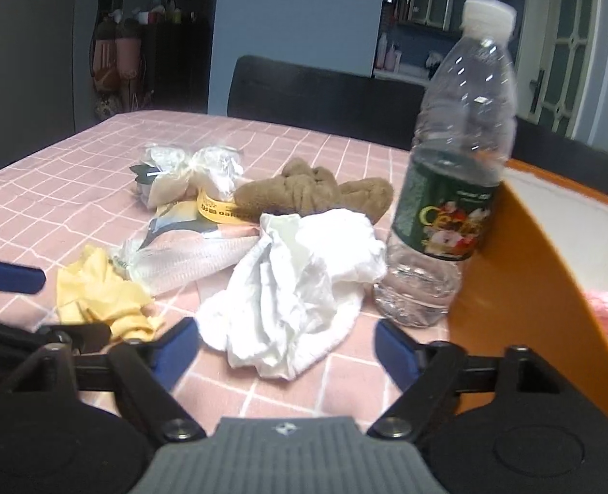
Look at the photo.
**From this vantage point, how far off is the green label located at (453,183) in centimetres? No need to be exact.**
approximately 19 cm

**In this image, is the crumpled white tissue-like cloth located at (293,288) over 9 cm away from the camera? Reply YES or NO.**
YES

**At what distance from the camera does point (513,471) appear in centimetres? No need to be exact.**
approximately 4 cm

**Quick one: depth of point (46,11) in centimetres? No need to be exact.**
approximately 153 cm

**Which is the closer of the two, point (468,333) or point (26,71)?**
point (468,333)

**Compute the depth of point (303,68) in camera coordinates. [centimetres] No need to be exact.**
approximately 67 cm

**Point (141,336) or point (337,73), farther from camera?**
point (337,73)

